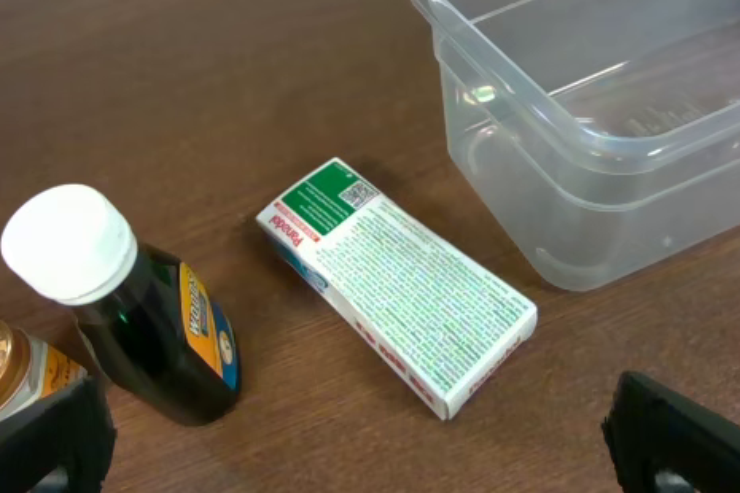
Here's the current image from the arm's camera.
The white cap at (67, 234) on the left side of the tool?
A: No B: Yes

B: Yes

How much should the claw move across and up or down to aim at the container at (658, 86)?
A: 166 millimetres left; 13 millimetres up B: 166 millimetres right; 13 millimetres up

B: 166 millimetres right; 13 millimetres up

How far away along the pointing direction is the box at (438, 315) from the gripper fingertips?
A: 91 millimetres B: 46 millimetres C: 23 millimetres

A: 91 millimetres

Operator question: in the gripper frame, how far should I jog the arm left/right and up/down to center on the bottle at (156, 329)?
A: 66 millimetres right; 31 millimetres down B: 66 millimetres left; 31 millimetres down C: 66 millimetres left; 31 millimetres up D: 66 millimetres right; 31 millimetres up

B: 66 millimetres left; 31 millimetres down

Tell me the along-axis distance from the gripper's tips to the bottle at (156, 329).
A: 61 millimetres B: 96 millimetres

A: 61 millimetres

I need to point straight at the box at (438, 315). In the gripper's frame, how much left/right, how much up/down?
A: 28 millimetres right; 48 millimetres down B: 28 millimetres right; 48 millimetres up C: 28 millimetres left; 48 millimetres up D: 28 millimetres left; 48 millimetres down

A: 28 millimetres right; 48 millimetres down

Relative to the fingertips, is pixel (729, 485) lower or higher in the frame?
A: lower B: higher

A: lower

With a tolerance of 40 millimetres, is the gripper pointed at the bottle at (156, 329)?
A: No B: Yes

A: No

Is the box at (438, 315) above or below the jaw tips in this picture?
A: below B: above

B: above

